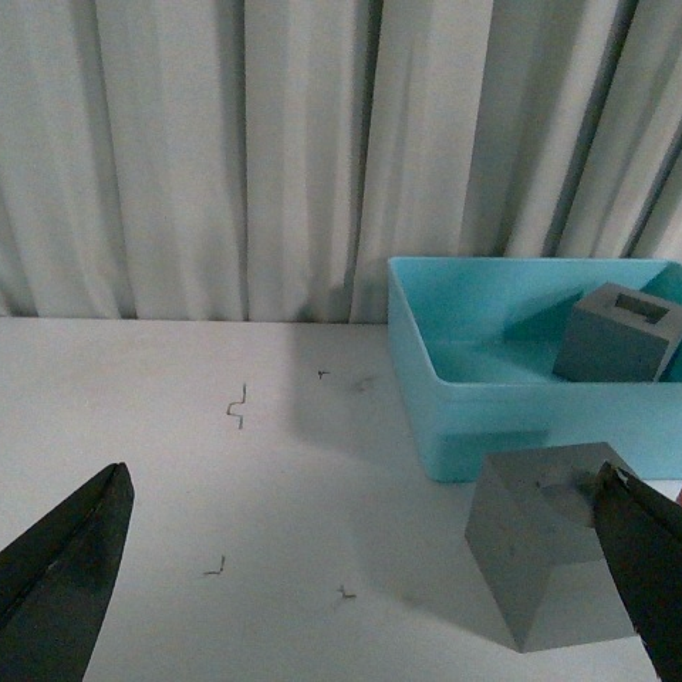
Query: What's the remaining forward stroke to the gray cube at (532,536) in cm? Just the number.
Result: 14.1
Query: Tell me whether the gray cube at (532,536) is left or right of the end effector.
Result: right
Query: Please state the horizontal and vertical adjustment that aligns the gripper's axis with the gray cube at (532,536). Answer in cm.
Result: right 12.0, down 17.6
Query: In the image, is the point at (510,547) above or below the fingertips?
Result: below
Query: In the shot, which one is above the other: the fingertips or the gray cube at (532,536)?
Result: the fingertips
